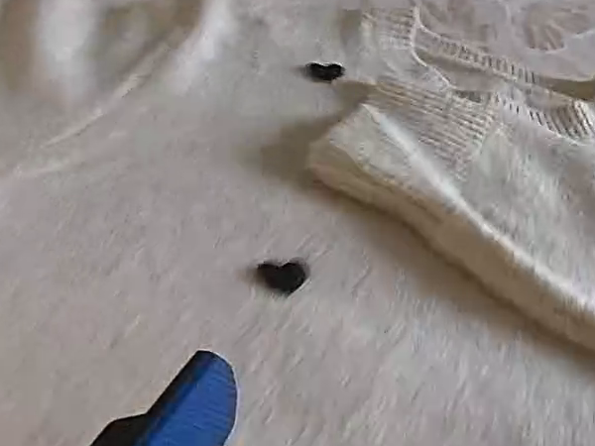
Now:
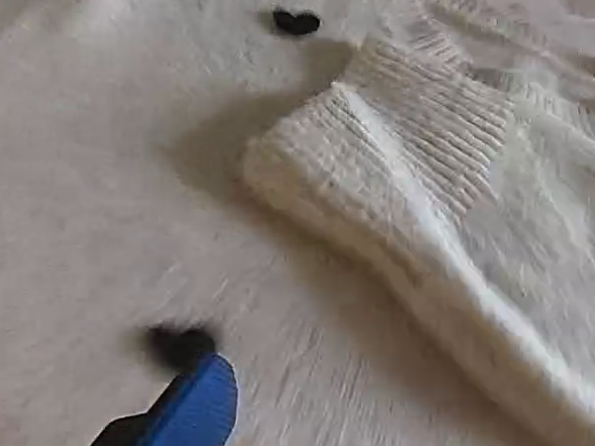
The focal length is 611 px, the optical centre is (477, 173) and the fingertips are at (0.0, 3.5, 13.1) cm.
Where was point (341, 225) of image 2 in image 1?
[382, 191]
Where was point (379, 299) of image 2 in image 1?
[413, 238]
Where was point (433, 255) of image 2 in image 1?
[447, 205]
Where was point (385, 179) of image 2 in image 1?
[406, 161]
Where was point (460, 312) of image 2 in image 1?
[469, 237]
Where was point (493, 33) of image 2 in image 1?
[471, 67]
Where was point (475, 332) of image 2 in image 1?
[481, 249]
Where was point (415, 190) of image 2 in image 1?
[428, 166]
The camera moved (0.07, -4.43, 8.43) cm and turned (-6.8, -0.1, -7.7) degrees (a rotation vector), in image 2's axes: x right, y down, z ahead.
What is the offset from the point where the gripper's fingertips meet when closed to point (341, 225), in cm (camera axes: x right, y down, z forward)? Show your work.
Same point in image 1: (382, 191)
Lens distortion: small
Without the rotation = (382, 191) rotated by (6.8, 0.1, 7.7) degrees = (386, 106)
Parallax in y = 106 - 225 = -119 px
Pixels from centre = 106 - 173 = -67 px
Depth = (focal length × move down - pixels from centre × move ahead) / parallax = (611 × (-4.43) - (-67) × 8.43) / (-119) = (-2706.73 - (-564.81)) / (-119) = -2141.92 / (-119) = 18.0 cm
Right of the camera = (x - centre x) × depth / focal length = (341 - 477) × 18.0 / 611 = -4.0 cm
Down from the camera = (y - centre y) × depth / focal length = (225 - 173) × 18.0 / 611 = 1.5 cm
From the fingertips = (right, down, depth) - fingertips = (-4.0, 1.5, 18.0) - (0.0, 3.5, 13.1) = (-4.0, -2.0, 4.9) cm
Between the fingers? no
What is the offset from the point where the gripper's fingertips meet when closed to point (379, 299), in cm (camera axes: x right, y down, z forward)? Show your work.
Same point in image 1: (413, 238)
Lens distortion: small
Without the rotation = (413, 238) rotated by (6.8, 0.1, 7.7) degrees = (411, 156)
Parallax in y = 156 - 299 = -143 px
Pixels from centre = 156 - 173 = -17 px
Depth = (focal length × move down - pixels from centre × move ahead) / parallax = (611 × (-4.43) - (-17) × 8.43) / (-143) = (-2706.73 - (-143.31)) / (-143) = -2563.42 / (-143) = 17.9 cm
Right of the camera = (x - centre x) × depth / focal length = (379 - 477) × 17.9 / 611 = -2.9 cm
Down from the camera = (y - centre y) × depth / focal length = (299 - 173) × 17.9 / 611 = 3.7 cm
From the fingertips = (right, down, depth) - fingertips = (-2.9, 3.7, 17.9) - (0.0, 3.5, 13.1) = (-2.9, 0.2, 4.8) cm
Between the fingers? no
